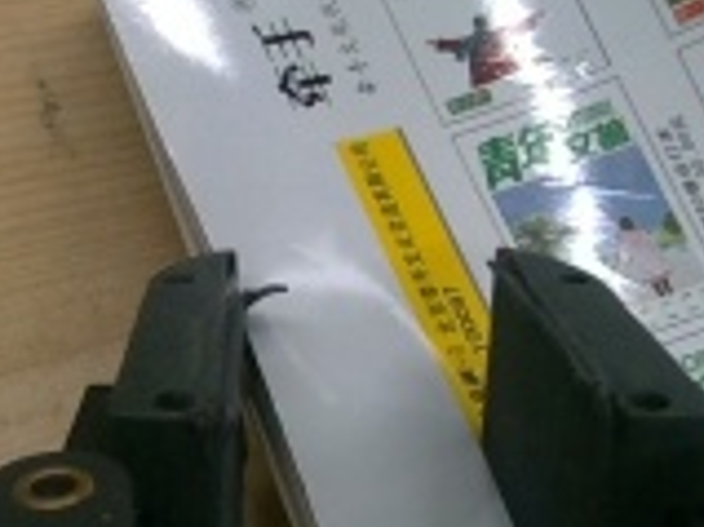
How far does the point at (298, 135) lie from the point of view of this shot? 0.134 m
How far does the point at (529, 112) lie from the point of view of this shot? 0.140 m
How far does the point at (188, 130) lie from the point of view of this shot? 0.127 m
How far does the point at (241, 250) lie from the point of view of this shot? 0.115 m
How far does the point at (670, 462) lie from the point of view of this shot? 0.075 m
